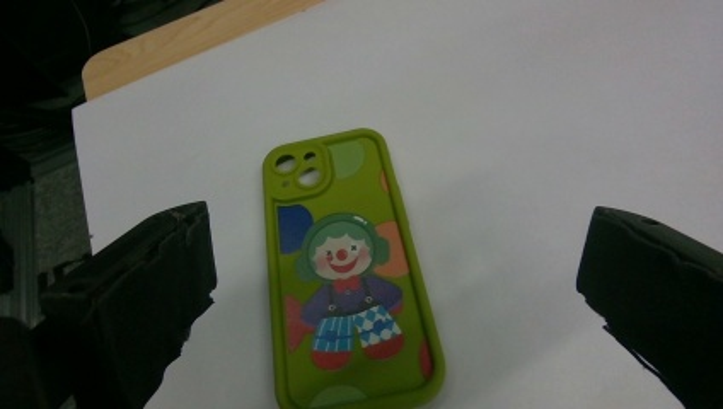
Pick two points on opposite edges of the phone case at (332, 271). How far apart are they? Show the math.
Real size ≈ 7.4 cm
Endpoints: (270, 275), (418, 266)
Size in the image = √((418 − 270)² + (275 − 266)²) = 148 px
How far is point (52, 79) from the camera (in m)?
1.036
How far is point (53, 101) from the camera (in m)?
1.071
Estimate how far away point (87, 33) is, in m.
1.080
